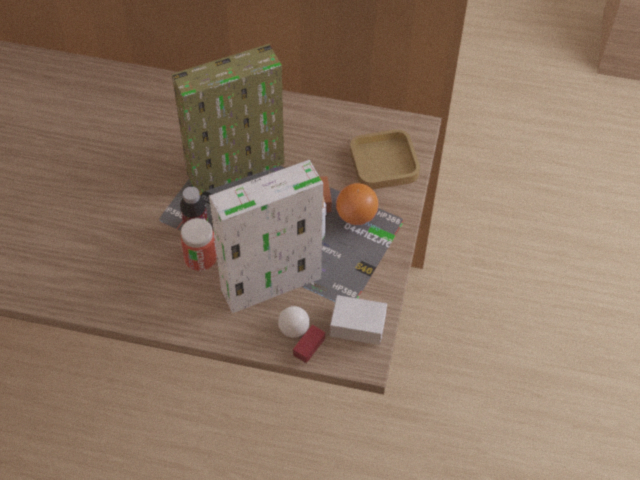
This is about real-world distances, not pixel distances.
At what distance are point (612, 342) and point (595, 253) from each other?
29.0 centimetres

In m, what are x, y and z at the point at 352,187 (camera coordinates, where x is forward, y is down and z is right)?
(2.087, -0.102, 0.063)

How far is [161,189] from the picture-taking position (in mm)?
2171

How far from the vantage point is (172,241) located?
2.101 m

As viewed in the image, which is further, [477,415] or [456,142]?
[456,142]

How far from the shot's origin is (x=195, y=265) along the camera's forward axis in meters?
2.041

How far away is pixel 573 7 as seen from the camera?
3.650m

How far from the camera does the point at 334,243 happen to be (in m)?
2.101

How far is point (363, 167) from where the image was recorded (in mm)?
2203

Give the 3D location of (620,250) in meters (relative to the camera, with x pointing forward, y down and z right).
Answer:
(3.099, 0.030, 0.866)

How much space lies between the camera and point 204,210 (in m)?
2.056

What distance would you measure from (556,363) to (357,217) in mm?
1061

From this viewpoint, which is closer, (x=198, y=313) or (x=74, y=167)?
(x=198, y=313)

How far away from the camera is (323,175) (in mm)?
2195

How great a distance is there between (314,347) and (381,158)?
1.547 feet

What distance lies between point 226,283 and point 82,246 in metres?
0.332

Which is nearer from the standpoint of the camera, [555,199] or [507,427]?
[507,427]
